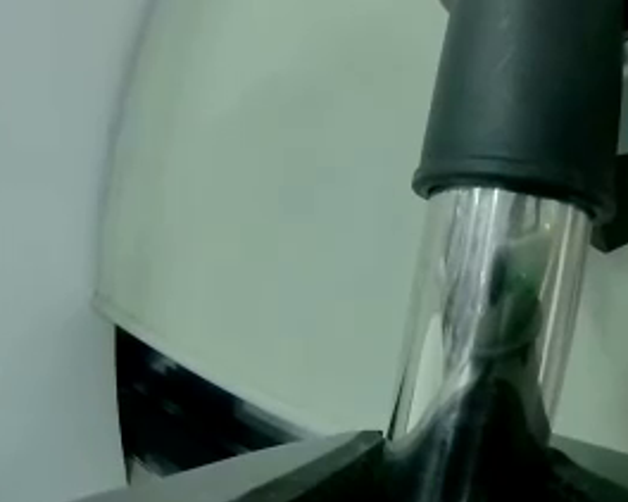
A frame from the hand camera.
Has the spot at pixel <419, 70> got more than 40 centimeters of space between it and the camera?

No

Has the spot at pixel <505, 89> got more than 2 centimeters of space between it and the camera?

Yes

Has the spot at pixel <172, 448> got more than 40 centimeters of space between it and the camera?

Yes

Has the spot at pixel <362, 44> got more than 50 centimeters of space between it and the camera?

No

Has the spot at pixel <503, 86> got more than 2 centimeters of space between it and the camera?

Yes

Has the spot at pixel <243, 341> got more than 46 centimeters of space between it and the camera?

No

